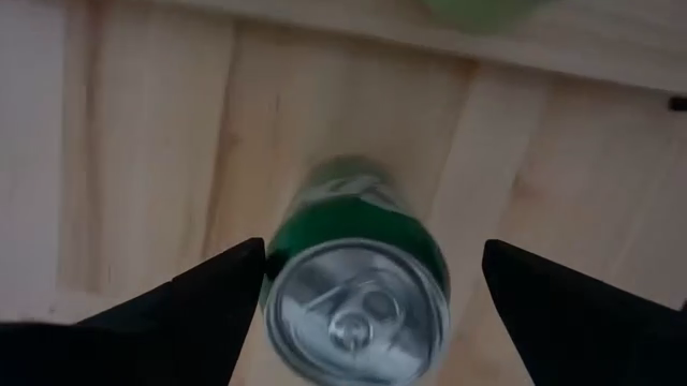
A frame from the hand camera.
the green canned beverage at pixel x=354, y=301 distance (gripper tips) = 0.016 m.
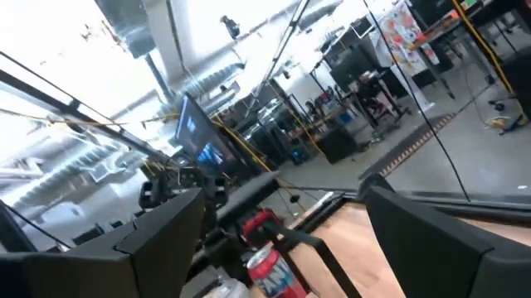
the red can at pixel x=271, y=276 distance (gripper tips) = 0.392 m.
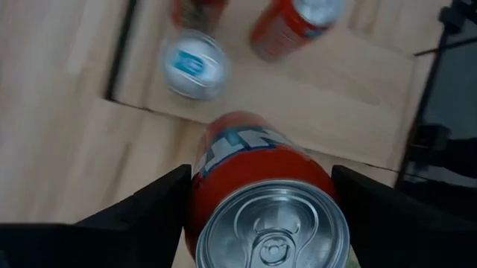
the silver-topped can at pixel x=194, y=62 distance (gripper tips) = 0.123 m.
